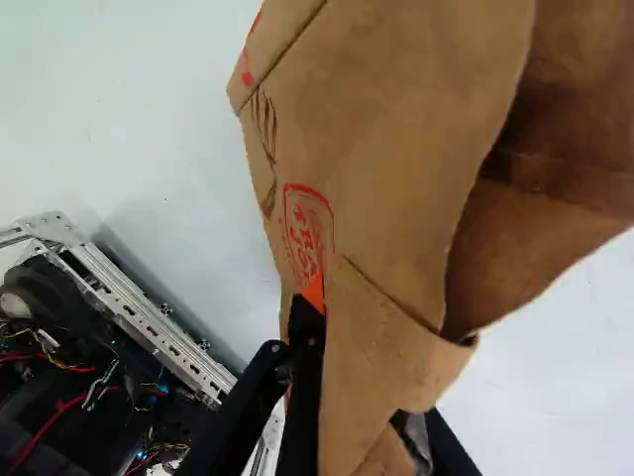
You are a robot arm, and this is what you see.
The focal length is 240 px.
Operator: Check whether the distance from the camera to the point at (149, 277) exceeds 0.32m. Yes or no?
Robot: yes
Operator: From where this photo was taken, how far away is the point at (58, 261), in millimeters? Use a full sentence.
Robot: Relative to the camera, the point at (58, 261) sits at a depth of 344mm.
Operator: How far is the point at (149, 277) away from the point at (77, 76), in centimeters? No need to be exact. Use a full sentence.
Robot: The distance separating the point at (149, 277) and the point at (77, 76) is roughly 33cm.
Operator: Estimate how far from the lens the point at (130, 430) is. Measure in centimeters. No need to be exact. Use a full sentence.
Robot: The point at (130, 430) lies at roughly 36cm from the camera.
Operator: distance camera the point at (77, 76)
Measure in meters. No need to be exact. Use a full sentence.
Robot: Seen from the camera, the point at (77, 76) lies at a depth of 0.32m.
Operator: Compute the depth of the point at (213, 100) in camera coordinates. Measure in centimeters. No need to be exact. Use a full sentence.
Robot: The camera sees the point at (213, 100) at a depth of 31cm.
